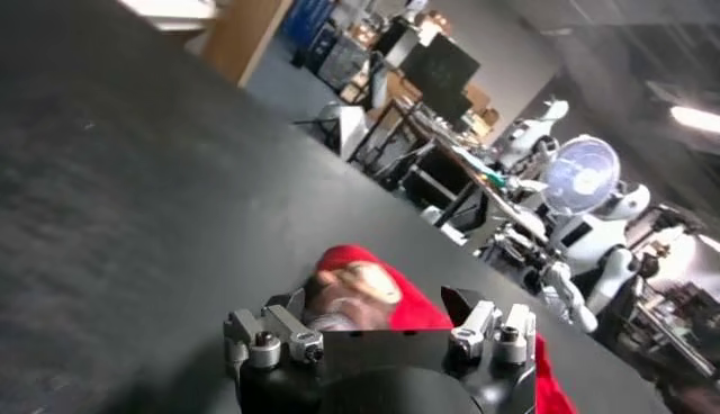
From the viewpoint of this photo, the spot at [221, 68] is ninety-seven centimetres away.
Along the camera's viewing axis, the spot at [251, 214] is thirty centimetres out.
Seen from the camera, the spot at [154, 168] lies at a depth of twenty-six centimetres.
